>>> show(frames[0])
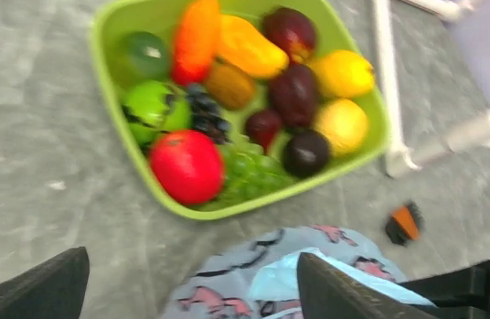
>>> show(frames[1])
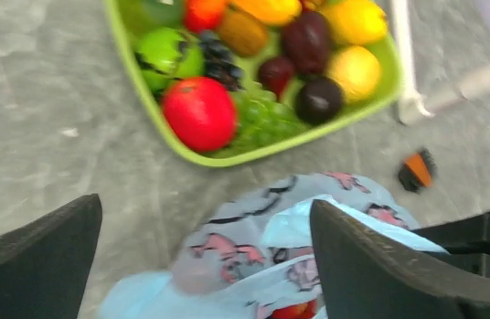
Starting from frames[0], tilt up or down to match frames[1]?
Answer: down
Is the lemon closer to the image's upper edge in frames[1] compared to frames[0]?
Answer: yes
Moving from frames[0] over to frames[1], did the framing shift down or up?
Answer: down
